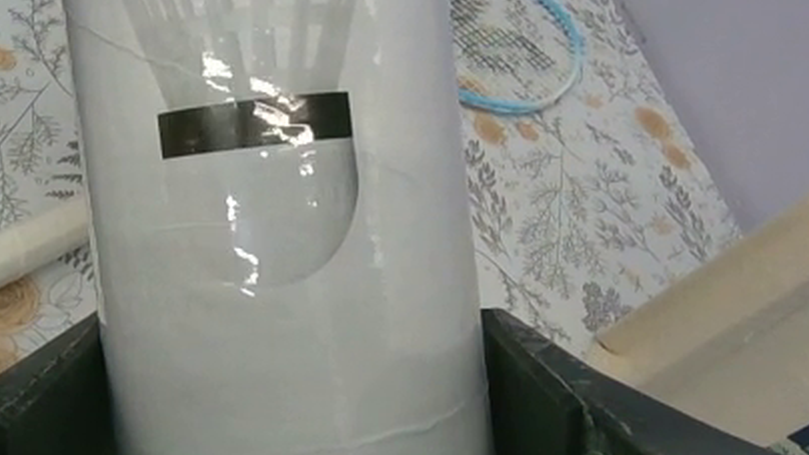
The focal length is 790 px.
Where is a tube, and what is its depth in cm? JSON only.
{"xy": [279, 341], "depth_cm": 10.3}
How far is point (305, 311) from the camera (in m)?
0.103
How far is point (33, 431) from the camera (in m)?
0.095
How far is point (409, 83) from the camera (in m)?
0.109
